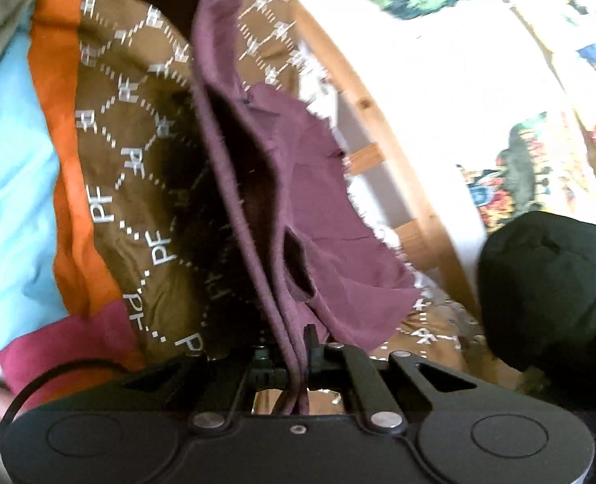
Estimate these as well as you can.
(1) Tell me the distance from the viewpoint to pixel (508, 426).
A. 131 millimeters
B. 75 millimeters
C. 229 millimeters
D. 43 millimeters
Solution: D
(2) Camera distance of pixel (333, 425)?
A. 105 millimeters
B. 53 millimeters
Solution: B
(3) Tell which is farther away: pixel (404, 102) or pixel (439, 441).
A. pixel (404, 102)
B. pixel (439, 441)
Solution: A
(4) Give the depth of pixel (502, 53) relative to the camera.
A. 497 millimeters
B. 271 millimeters
Solution: A
(5) Quick one: depth of pixel (364, 291)?
A. 191 millimeters
B. 87 millimeters
C. 921 millimeters
D. 420 millimeters
Solution: D
(6) how far is it pixel (439, 441) to pixel (404, 102)
A. 154 millimeters
B. 729 millimeters
C. 334 millimeters
Solution: B
(7) please estimate depth for pixel (148, 52)
A. 304 millimeters
B. 90 millimeters
C. 166 millimeters
Solution: A
(8) how far is it pixel (502, 53) to pixel (148, 52)
A. 735 millimeters
B. 2231 millimeters
C. 1065 millimeters
D. 1541 millimeters
Solution: A
